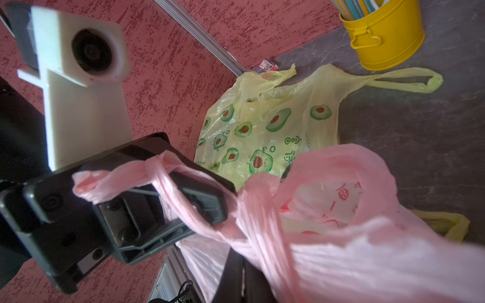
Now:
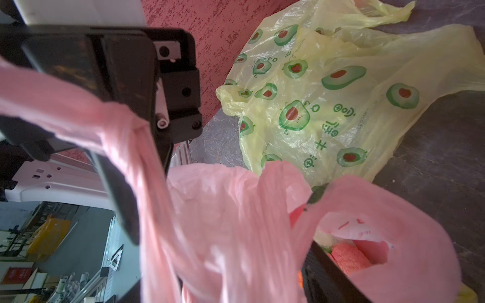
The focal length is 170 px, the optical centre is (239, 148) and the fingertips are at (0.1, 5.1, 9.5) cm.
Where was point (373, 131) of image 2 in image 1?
[318, 142]
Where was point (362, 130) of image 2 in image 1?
[311, 146]
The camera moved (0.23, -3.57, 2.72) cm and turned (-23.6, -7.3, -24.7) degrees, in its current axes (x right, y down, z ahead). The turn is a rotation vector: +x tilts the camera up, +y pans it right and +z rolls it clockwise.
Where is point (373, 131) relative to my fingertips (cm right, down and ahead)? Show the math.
In image 1: (318, 142)
Lens distortion: small
With the camera's turn undone = (318, 142) rotated by (23.6, 7.3, 24.7) degrees = (362, 111)
Parallax in y = 111 − 131 = -20 px
Pixels from centre = 111 − 148 = -37 px
Depth = (focal length × move down − pixels from centre × move ahead) / parallax = (170 × (-3.57) − (-37) × 2.72) / (-20) = (-606.9 − (-100.64)) / (-20) = -506.26 / (-20) = 25.3 cm
Right of the camera = (x − centre x) × depth / focal length = (373 − 239) × 25.3 / 170 = 19.9 cm
Down from the camera = (y − centre y) × depth / focal length = (131 − 148) × 25.3 / 170 = -2.5 cm
From the fingertips = (right, down, depth) − fingertips = (19.9, -2.5, 25.3) − (0.1, 5.1, 9.5) = (19.8, -7.6, 15.8) cm
Between the fingers? no
